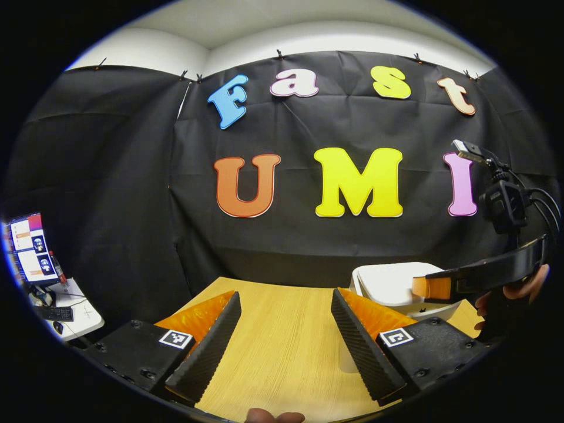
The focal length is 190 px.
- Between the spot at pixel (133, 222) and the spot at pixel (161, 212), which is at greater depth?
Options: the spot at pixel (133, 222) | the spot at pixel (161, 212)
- the spot at pixel (161, 212)
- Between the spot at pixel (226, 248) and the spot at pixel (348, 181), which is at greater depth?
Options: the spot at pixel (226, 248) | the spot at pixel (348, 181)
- the spot at pixel (226, 248)
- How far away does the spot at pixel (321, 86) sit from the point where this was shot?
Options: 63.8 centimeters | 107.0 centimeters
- 63.8 centimeters
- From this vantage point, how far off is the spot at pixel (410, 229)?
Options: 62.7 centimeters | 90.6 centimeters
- 62.7 centimeters
